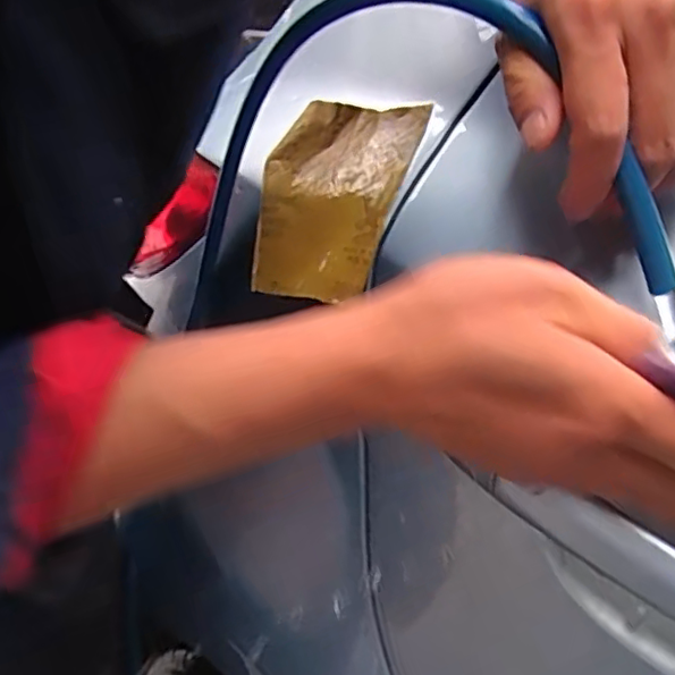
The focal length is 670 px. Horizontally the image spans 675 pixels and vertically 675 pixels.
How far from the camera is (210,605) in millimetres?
524

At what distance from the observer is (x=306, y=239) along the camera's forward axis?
1.368ft

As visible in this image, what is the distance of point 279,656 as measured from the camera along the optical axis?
0.48 m

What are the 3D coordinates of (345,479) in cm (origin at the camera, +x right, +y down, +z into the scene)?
(0.5, 9.0, 42.7)

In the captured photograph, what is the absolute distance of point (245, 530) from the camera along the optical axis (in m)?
0.50

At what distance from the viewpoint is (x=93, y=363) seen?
0.794 ft

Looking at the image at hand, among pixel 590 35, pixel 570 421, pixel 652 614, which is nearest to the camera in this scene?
pixel 570 421

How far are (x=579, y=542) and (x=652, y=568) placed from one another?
32 millimetres

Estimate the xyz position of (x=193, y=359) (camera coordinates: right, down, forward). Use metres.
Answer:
(-0.053, 0.008, 0.250)

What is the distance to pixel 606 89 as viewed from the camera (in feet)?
0.83

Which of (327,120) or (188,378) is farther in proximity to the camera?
(327,120)

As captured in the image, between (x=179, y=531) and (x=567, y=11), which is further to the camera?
(x=179, y=531)

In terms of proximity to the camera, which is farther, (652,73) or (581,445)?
(652,73)

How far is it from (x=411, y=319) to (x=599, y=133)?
0.331 feet

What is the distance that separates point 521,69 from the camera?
0.28 meters

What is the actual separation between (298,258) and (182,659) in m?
0.53

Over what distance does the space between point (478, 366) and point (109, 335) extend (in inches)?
5.34

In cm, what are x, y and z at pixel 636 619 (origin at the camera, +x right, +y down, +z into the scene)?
(13.7, 12.9, 30.9)

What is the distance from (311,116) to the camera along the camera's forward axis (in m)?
0.46

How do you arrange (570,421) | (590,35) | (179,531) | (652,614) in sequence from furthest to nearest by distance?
(179,531)
(652,614)
(590,35)
(570,421)

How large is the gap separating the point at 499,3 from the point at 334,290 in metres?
0.17

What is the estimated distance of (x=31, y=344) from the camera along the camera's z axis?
9.35 inches

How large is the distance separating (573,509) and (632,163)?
0.15 m
